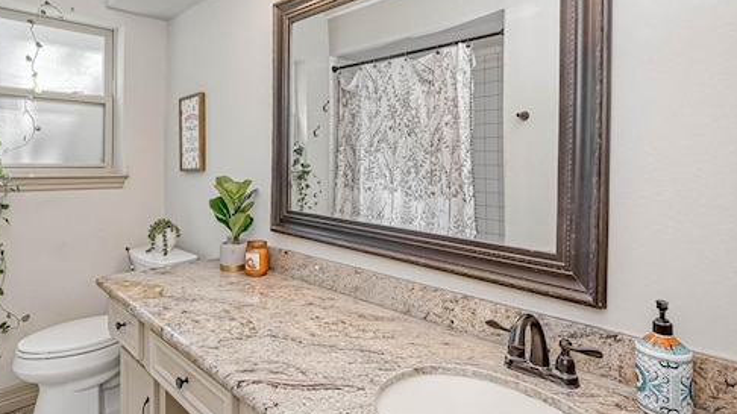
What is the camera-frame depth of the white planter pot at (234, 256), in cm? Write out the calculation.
Edge pixels: (232, 241), (232, 272)
True size parallel to the image plane ≈ 12.8 cm
Size in pixels = 272 - 241 = 31 px
Focal length ≈ 440 px
Distance = focal length × true size / size in pixels = 440 × 12.8 / 31 = 181.7 cm
